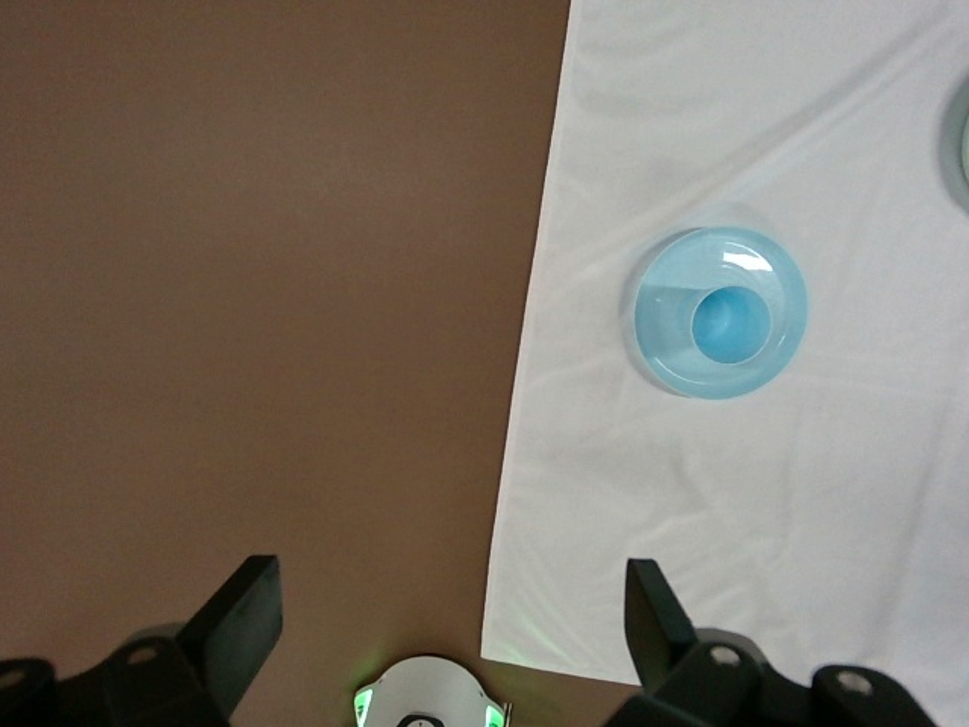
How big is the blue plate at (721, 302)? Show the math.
True size ≈ 18.3 cm
Edges: (720, 227), (720, 399)
Apparent size = 399 - 227 = 172 px
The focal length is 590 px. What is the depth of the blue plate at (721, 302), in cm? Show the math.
Depth = focal length · true size / apparent size = 590 · 18.3 / 172 = 62.8 cm
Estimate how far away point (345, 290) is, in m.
0.64
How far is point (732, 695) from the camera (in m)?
0.10
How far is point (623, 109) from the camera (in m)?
0.60
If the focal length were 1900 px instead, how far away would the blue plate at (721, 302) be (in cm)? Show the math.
Depth = focal length · true size / apparent size = 1900 · 18.3 / 172 = 202.2 cm
